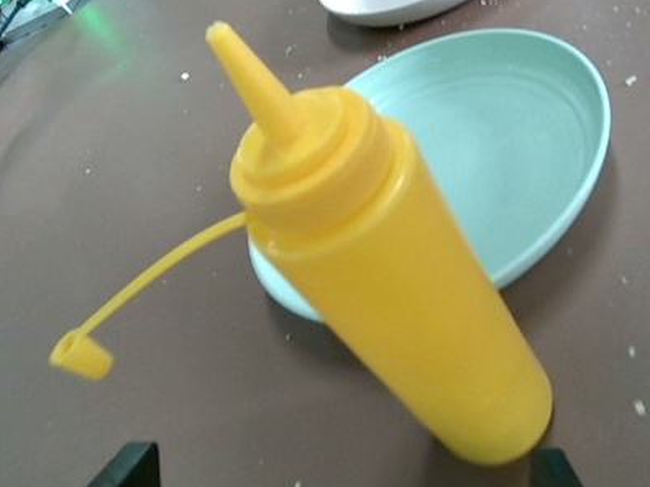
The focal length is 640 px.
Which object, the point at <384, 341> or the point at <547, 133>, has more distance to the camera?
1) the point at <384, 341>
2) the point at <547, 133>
2)
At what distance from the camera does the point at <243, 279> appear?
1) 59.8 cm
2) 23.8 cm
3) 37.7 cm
3)
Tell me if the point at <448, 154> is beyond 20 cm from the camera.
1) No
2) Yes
2)
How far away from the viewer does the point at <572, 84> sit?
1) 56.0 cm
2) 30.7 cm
2)
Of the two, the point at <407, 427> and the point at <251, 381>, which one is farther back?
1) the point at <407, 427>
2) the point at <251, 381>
2)
